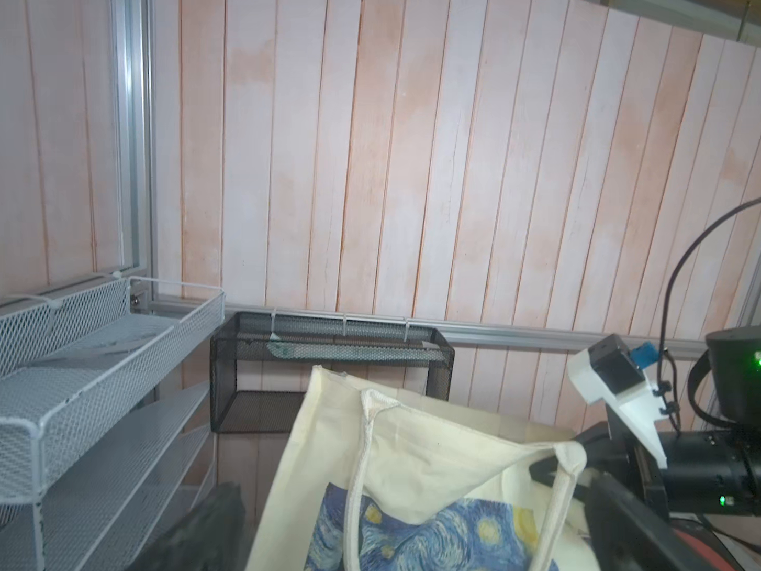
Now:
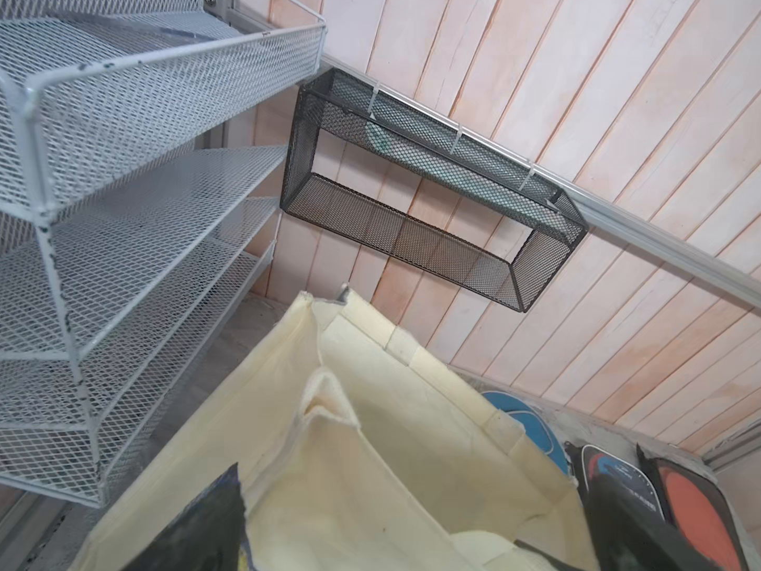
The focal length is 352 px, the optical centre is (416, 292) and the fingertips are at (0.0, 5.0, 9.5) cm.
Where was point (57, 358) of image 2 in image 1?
out of view
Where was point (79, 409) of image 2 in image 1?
out of view
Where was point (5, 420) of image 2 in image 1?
out of view
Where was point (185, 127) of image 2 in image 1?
[129, 402]
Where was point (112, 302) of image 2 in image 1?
[74, 555]
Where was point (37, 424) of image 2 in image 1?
out of view
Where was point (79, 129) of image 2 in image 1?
[63, 433]
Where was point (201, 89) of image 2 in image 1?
[135, 377]
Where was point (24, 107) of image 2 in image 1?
[38, 434]
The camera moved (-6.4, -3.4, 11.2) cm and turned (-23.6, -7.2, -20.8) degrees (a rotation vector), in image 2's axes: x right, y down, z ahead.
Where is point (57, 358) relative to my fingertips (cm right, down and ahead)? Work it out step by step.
Same point in image 1: out of view, so can't triangulate
Estimated depth ≈ 16.5 cm
Right of the camera ≈ -16.8 cm
Down from the camera ≈ 2.9 cm
Offset = (right, down, depth) - fingertips = (-16.8, 2.9, 16.5) - (0.0, 5.0, 9.5) = (-16.8, -2.1, 7.0) cm
If I closed now, would that point be between the fingertips? no
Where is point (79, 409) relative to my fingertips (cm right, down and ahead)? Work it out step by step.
Same point in image 1: out of view, so can't triangulate
Estimated depth ≈ 21.0 cm
Right of the camera ≈ -20.2 cm
Down from the camera ≈ 6.5 cm
Offset = (right, down, depth) - fingertips = (-20.2, 6.5, 21.0) - (0.0, 5.0, 9.5) = (-20.2, 1.5, 11.5) cm
If I closed now, would that point be between the fingertips? no
